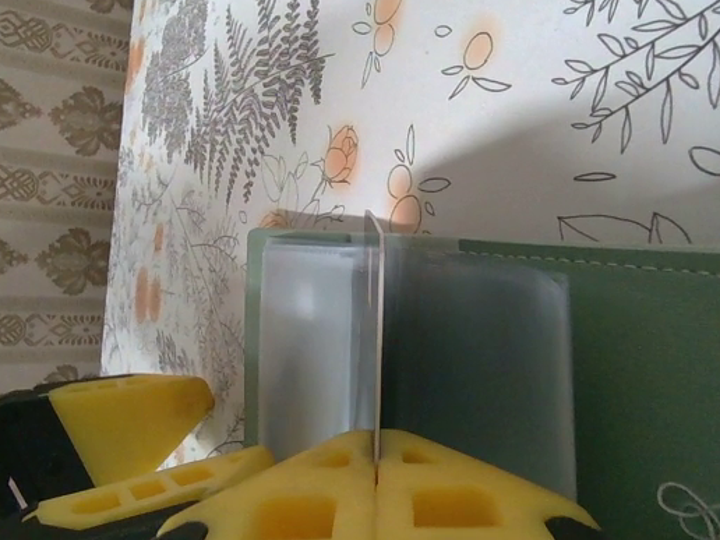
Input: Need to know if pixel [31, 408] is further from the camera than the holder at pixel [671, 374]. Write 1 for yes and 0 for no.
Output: 1
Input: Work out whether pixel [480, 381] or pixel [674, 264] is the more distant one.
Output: Pixel [480, 381].
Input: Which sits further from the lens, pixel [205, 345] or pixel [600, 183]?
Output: Pixel [205, 345].
